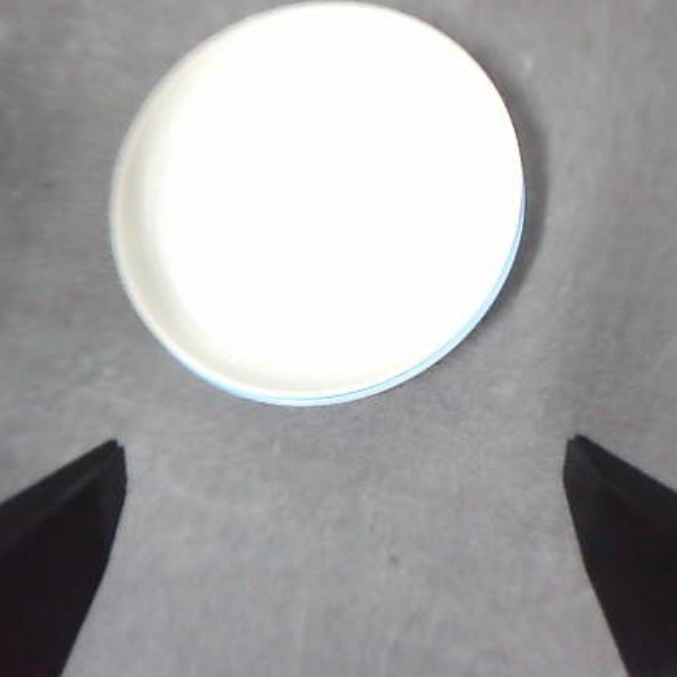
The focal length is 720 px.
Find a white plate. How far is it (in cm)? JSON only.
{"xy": [316, 205], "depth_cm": 38.4}
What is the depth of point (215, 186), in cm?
39.4
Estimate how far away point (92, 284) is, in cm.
39.7
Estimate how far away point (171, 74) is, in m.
0.41
